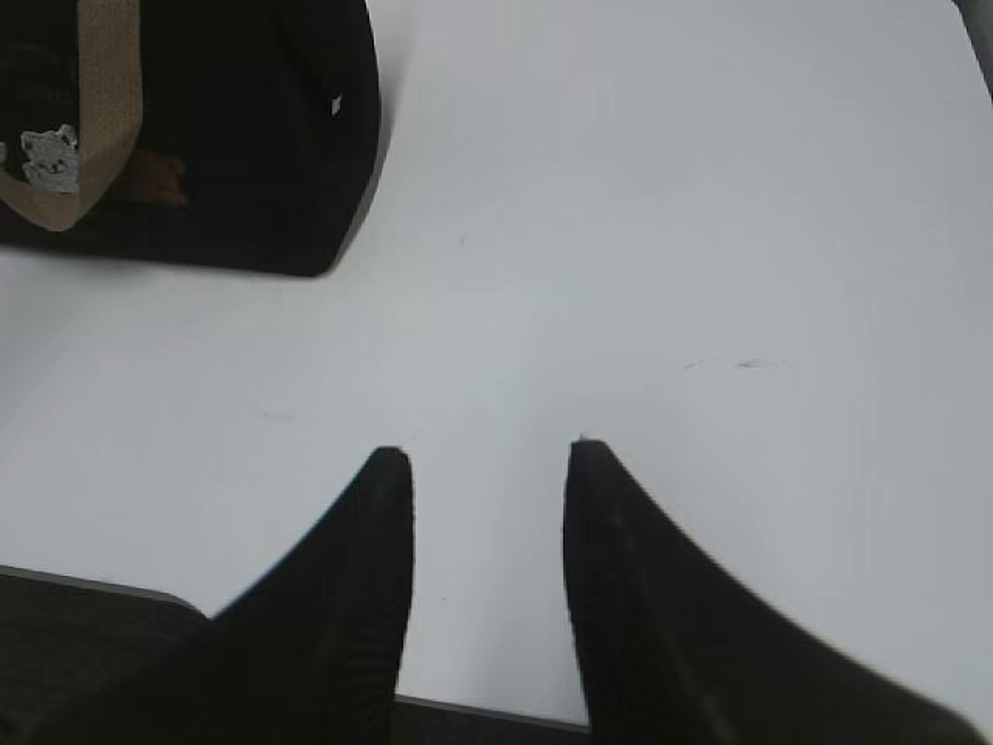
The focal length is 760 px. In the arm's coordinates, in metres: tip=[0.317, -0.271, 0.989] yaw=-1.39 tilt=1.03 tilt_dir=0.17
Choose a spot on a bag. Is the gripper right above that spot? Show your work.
Bag: at (266, 140)
Where the gripper would land: (481, 727)
Gap right in the image ≈ -0.103 m
Gap up in the image ≈ 0.245 m
Image right, in the arm's axes = (cos(yaw), sin(yaw)) = (cos(-1.39), sin(-1.39)) = (0.180, -0.984)
Image up, in the arm's axes = (-sin(yaw), cos(yaw)) = (0.984, 0.180)
Move = gap right × image right + gap up × image up = -0.103 × (0.180, -0.984) + 0.245 × (0.984, 0.180) = (0.223, 0.145) m
Target = tip + move = (0.317, -0.271) + (0.223, 0.145) = (0.540, -0.126) m
Distance to move = √(0.223² + 0.145²) = 0.266 m
Lined up (within 0.02 m)? 0.266 ≥ 0.02, so no
